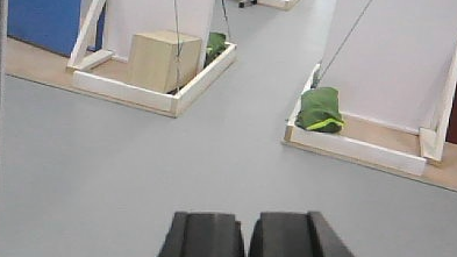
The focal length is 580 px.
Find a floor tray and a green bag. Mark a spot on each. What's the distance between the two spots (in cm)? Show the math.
Floor tray: at (358, 151), depth ≈ 259.0 cm
Green bag: at (319, 109), depth ≈ 261.6 cm
Gap in the image plane ≈ 25.5 cm
Depth gap = 261.6 - 259.0 = 2.6 cm
Distance = sqrt(gap in the image plane^2 + depth gap^2) = sqrt(25.5^2 + 2.6^2) = 25.6 cm
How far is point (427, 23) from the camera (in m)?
2.841
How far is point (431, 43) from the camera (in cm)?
286.6
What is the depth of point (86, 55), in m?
3.166
